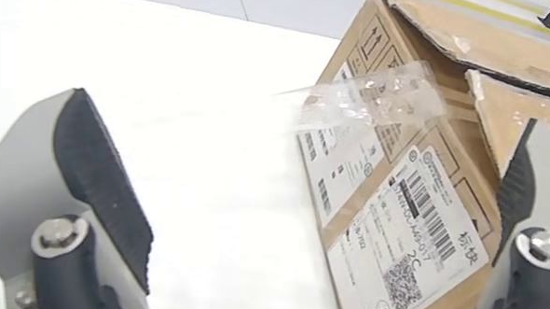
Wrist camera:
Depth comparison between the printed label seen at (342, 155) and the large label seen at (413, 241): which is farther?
the printed label
